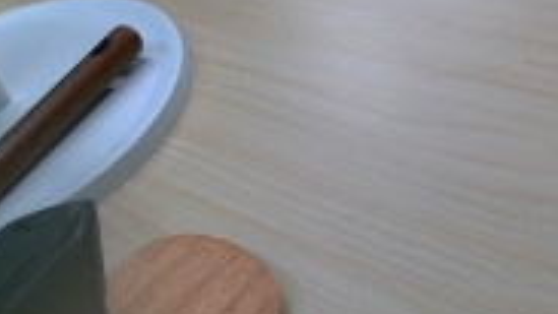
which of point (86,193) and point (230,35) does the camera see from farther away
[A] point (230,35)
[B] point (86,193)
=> A
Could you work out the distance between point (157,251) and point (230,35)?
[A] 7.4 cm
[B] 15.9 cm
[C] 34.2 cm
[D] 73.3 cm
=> B
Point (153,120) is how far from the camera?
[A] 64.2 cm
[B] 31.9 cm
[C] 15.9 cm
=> B
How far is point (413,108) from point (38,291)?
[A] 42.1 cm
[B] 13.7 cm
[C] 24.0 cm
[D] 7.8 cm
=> C
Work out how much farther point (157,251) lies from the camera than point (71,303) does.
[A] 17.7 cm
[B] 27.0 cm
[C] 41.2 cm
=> A
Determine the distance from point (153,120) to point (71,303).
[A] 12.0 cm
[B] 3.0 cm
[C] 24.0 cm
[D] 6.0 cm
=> C
